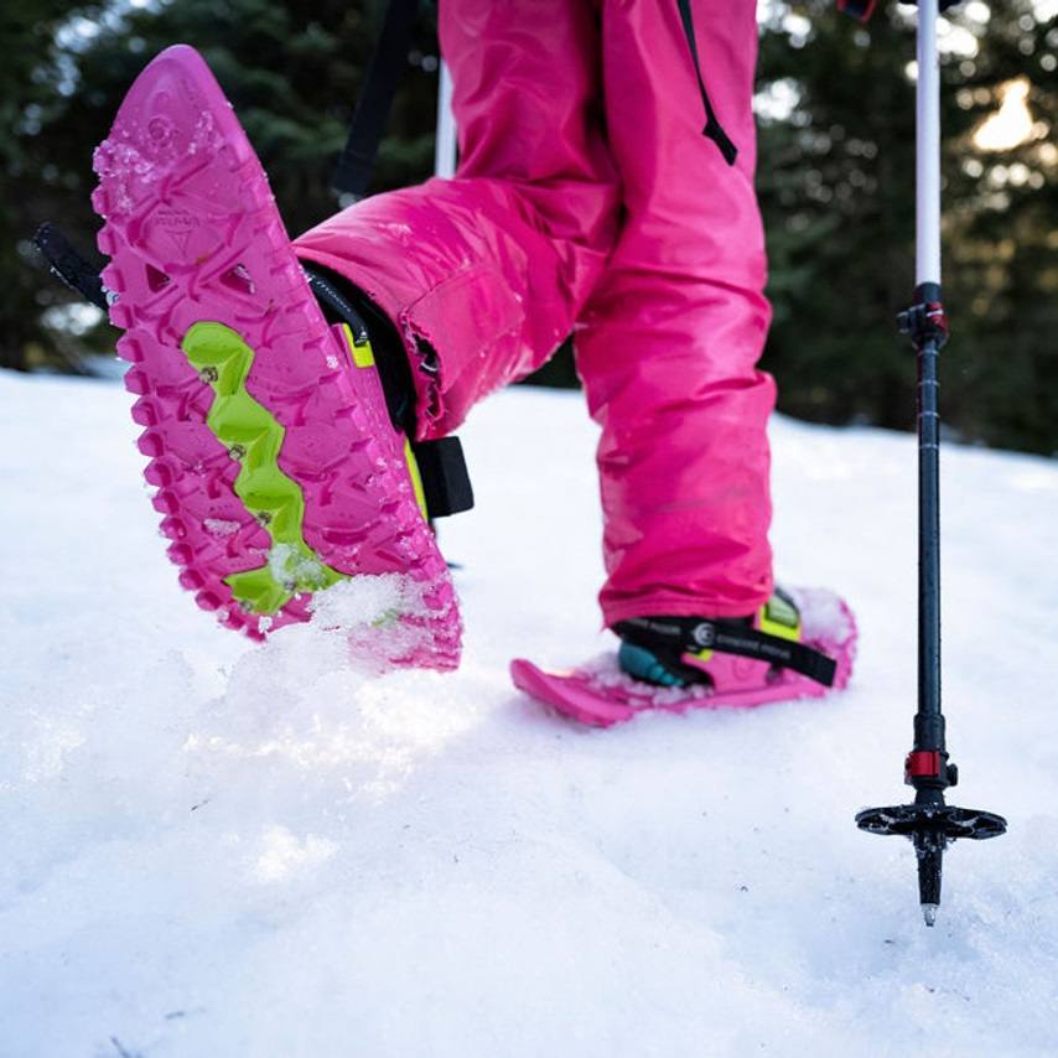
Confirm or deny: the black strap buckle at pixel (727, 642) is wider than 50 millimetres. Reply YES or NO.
NO.
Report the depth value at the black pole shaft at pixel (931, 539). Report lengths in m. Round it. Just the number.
1.03
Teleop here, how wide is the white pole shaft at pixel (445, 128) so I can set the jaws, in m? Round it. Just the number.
0.02
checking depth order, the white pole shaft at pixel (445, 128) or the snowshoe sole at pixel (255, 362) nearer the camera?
snowshoe sole
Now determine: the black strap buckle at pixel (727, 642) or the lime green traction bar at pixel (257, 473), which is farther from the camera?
black strap buckle
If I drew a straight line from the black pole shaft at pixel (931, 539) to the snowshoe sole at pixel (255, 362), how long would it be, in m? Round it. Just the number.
0.47
